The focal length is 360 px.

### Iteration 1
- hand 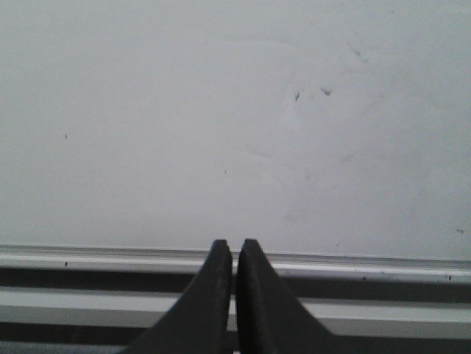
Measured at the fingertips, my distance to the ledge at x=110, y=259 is 7.4 inches.

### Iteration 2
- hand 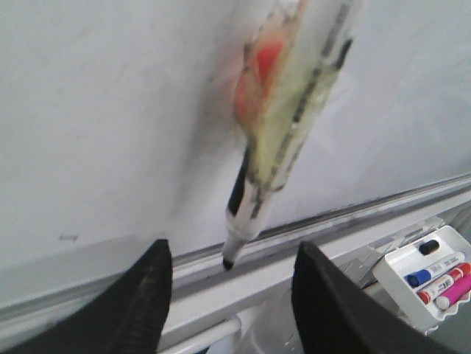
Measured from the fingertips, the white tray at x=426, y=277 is 16.9 inches away.
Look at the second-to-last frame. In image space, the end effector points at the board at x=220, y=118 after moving up.
